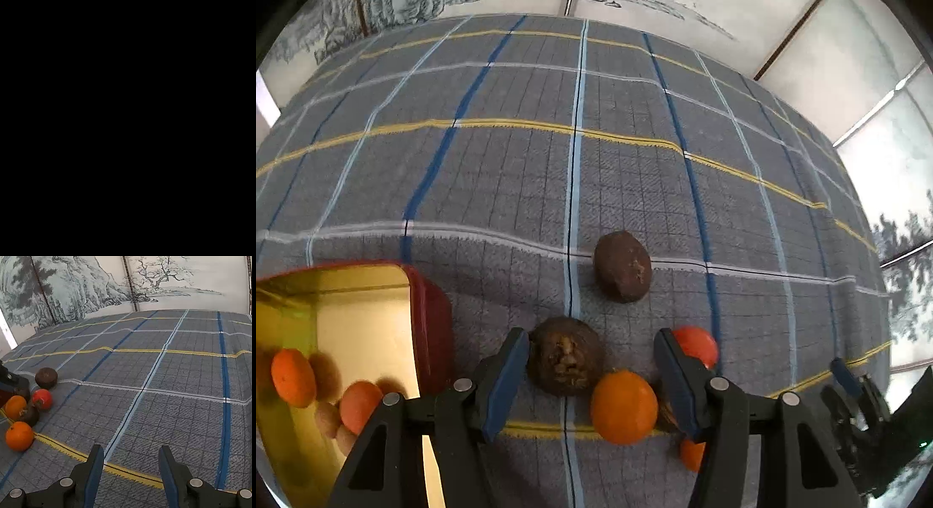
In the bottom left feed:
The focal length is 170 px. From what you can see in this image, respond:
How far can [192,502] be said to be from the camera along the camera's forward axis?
58mm

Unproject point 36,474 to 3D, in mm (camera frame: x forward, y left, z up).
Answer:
(145, 96, -94)

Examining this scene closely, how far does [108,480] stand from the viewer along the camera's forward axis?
130mm

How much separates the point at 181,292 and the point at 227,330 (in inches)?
14.25

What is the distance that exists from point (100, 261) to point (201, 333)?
60.7 centimetres

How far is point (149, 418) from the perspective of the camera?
0.179 meters

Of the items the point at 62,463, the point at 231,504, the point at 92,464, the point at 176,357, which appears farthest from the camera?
the point at 176,357

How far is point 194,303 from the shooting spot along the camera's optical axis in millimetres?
606

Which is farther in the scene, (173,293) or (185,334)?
(173,293)

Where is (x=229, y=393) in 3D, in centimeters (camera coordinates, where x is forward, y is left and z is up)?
(18.1, -12.4, -1.1)

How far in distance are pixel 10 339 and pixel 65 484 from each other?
1.452m

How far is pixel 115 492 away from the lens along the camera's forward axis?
119 mm

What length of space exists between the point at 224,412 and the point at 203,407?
0.98 inches

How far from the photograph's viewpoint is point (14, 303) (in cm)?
90.3

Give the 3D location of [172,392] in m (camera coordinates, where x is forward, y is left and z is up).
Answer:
(0.206, -0.057, -0.012)

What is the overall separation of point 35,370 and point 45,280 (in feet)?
2.303

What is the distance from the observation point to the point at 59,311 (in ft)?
2.860

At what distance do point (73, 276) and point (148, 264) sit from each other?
36.7cm

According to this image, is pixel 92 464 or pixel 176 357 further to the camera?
pixel 176 357

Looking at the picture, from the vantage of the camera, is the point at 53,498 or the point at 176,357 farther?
the point at 176,357

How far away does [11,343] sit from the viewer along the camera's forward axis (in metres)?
1.153

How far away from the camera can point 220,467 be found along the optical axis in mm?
114

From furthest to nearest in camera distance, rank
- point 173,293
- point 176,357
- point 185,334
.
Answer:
point 173,293
point 185,334
point 176,357
